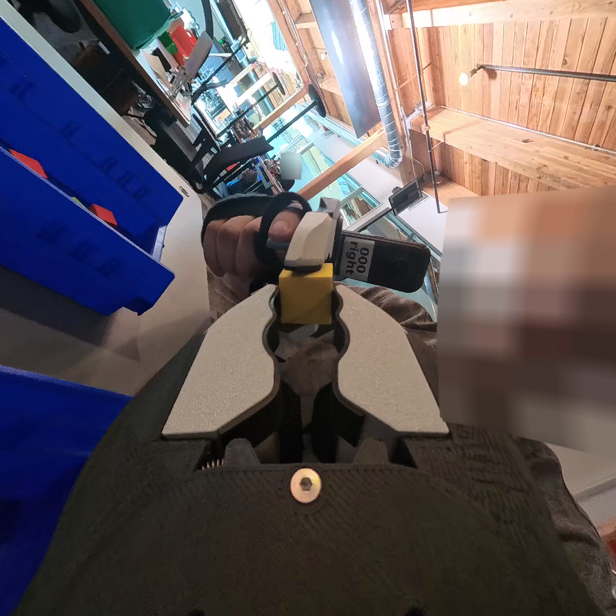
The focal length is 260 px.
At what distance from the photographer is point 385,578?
0.039 meters

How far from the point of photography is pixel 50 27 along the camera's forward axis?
1.576 meters

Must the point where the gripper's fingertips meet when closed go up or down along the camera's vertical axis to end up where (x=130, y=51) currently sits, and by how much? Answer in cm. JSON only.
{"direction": "up", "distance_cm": 124.7}

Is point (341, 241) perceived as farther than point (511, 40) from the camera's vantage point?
No

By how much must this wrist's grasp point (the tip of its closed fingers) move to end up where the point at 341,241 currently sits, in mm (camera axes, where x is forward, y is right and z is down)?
(110, 33, -56)

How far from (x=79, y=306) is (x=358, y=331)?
1.023 feet

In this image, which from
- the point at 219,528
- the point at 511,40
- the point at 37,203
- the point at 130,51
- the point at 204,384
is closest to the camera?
the point at 219,528

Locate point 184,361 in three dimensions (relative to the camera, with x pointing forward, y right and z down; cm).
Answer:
(8.2, -3.9, 1.7)

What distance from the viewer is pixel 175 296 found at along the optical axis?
16.67 inches

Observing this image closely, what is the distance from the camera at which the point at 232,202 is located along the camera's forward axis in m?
0.240

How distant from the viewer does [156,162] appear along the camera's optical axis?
2.232 ft

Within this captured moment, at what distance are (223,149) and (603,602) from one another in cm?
251.3

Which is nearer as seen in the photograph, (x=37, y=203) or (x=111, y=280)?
(x=37, y=203)

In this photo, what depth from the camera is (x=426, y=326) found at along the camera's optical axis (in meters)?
0.408

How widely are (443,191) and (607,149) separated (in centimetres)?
213.4

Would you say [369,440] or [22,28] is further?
[22,28]

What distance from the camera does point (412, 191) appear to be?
8.385ft

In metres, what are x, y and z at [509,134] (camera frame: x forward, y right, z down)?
(2.928, 2.281, -1.968)

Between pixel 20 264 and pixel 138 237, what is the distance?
20.1 cm

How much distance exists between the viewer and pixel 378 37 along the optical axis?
319.0 cm

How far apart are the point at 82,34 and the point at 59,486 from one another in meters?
2.761

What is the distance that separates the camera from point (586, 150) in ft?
7.898

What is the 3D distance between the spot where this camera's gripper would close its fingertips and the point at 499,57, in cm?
406.6

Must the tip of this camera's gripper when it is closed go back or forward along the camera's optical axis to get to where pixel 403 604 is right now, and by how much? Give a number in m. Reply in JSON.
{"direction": "back", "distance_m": 0.107}

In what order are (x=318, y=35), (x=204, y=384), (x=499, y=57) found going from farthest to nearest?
1. (x=318, y=35)
2. (x=499, y=57)
3. (x=204, y=384)

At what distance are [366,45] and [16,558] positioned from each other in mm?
4478

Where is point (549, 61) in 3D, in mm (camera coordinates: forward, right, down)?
(2274, 2122, -2173)
